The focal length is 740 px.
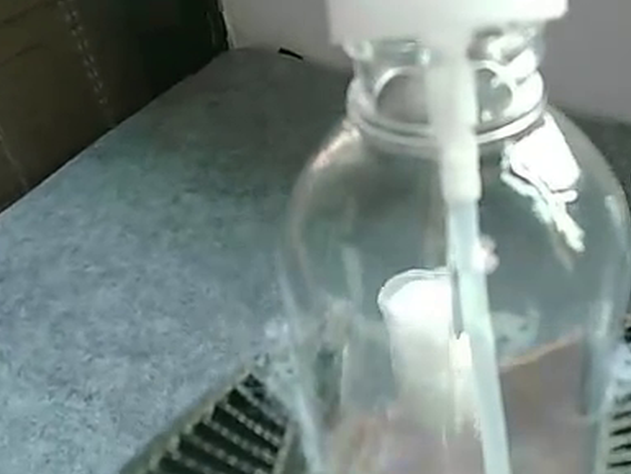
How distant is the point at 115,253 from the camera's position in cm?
44.7

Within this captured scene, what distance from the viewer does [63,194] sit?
50.3 cm

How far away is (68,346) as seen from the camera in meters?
0.395

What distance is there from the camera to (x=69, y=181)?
51.3cm

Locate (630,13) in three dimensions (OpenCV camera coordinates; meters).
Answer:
(0.173, -0.123, 0.393)

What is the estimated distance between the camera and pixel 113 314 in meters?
0.408

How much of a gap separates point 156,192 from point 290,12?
17.3 cm

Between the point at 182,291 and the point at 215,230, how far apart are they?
0.049m

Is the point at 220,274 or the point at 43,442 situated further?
the point at 220,274

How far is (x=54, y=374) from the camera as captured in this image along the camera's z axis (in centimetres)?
38.2

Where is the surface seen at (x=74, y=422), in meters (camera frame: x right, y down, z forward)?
(-0.111, 0.086, 0.357)

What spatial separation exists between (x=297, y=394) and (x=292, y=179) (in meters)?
0.360

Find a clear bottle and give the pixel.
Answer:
(399, 255)

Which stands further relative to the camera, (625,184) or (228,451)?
(625,184)

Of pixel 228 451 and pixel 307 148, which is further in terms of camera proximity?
pixel 307 148

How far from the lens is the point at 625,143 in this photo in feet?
1.410

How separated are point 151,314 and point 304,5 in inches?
10.21

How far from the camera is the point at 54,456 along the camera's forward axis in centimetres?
34.5
